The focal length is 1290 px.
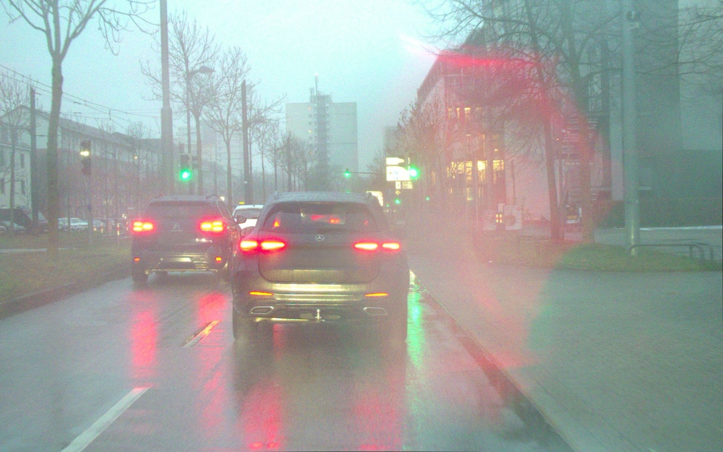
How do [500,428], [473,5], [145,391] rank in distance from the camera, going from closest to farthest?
[145,391] < [500,428] < [473,5]

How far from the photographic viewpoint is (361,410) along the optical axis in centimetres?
1263

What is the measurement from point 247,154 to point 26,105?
181ft

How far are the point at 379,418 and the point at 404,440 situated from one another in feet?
1.06

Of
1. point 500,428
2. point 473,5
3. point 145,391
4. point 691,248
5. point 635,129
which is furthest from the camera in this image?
point 473,5

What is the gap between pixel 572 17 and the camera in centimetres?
3153

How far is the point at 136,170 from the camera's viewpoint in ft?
75.3

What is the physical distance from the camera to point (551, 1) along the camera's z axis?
3178cm

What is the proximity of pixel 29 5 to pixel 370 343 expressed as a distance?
15.1 meters

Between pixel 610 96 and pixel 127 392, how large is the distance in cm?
2320

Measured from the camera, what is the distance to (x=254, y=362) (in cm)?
1260

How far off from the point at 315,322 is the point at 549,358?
2.30 metres

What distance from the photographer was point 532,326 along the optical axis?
49.9 ft

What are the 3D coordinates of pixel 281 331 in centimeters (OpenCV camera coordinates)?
(-77, 108, 1271)

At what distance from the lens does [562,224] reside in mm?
36484

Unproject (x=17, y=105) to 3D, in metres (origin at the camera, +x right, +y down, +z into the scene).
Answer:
(-17.23, -5.81, 65.16)

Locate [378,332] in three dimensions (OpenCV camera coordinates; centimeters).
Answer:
(19, 109, 1268)

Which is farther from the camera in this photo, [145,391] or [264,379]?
[264,379]

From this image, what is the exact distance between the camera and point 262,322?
12.7 metres

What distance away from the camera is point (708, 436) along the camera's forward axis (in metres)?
8.00

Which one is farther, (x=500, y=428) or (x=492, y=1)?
(x=492, y=1)

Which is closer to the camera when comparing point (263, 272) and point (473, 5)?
point (263, 272)

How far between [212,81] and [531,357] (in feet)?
131
